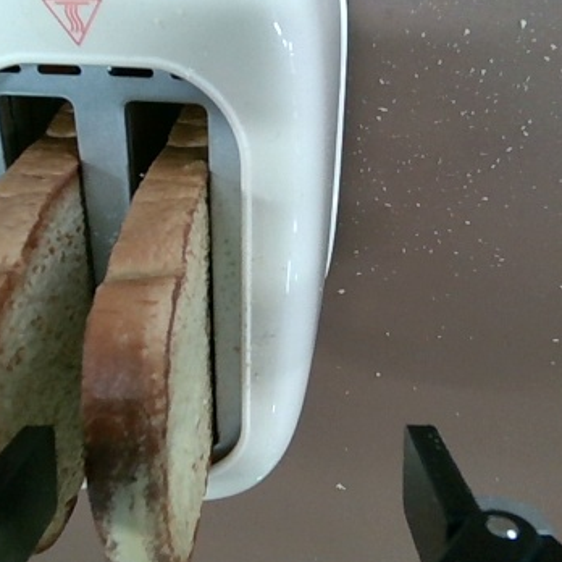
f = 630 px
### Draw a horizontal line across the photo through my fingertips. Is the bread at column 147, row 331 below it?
No

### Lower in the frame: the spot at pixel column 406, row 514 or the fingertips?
The spot at pixel column 406, row 514

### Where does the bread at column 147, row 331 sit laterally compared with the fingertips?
Left 17 mm

